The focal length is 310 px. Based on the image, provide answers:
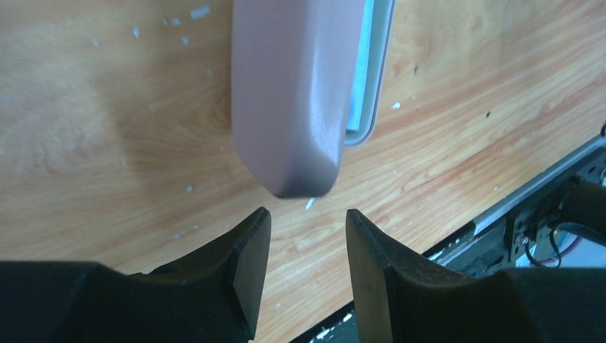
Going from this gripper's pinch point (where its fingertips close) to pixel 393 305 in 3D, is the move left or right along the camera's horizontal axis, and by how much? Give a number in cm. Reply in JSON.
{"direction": "right", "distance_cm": 1.9}

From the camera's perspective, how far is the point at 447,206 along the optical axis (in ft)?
0.858

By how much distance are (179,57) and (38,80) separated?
0.049m

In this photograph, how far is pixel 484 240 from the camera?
0.316m

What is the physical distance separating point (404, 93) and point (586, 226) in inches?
11.32

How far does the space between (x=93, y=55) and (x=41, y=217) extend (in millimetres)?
69

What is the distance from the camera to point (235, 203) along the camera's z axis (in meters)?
0.164

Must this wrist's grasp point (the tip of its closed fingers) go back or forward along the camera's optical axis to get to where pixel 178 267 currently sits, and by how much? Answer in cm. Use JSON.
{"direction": "back", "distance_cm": 7.3}

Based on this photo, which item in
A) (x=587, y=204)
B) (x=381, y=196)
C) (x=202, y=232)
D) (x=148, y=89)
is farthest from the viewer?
(x=587, y=204)

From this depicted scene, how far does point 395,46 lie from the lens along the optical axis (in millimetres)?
182

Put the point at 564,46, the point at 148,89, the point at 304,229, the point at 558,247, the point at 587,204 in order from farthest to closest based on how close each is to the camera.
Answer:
the point at 558,247 → the point at 587,204 → the point at 564,46 → the point at 304,229 → the point at 148,89

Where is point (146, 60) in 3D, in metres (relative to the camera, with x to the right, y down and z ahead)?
(-0.066, -0.046, 0.124)

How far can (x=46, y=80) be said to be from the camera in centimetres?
11.1

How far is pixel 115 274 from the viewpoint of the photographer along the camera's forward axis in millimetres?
38

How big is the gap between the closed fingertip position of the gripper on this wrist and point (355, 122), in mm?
58

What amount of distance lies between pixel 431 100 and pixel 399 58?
0.142ft

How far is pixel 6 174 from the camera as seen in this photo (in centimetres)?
11.4

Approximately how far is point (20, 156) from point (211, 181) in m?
0.072

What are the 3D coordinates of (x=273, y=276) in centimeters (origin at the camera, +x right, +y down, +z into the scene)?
(-2.2, 6.4, 19.2)

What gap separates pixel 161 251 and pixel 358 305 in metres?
0.100

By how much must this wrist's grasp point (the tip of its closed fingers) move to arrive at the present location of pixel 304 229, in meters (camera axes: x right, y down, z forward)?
(-0.002, 0.016, 0.043)

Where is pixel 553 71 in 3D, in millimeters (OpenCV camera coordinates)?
(222, -93, 275)

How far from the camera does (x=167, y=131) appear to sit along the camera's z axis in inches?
5.35

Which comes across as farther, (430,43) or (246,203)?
(430,43)

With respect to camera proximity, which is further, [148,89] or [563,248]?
[563,248]

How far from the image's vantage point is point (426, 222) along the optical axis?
0.254 m
